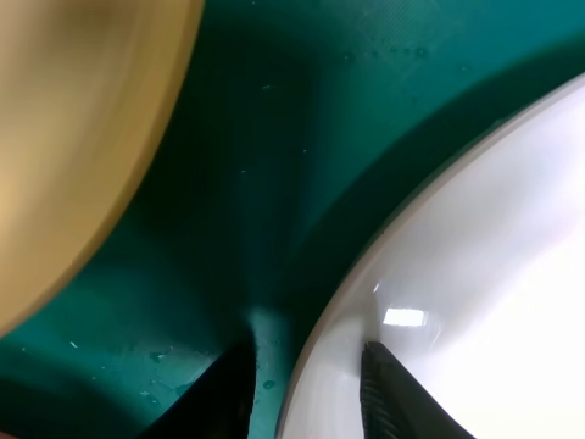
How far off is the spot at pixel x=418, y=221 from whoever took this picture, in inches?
3.2in
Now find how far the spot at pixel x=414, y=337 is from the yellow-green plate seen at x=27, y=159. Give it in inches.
3.4in
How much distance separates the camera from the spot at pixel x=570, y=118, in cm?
7.4cm
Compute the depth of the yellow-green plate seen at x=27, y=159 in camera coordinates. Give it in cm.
6.9cm
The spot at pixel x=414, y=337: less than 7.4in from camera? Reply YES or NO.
YES
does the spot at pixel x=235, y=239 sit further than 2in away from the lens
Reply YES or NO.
YES
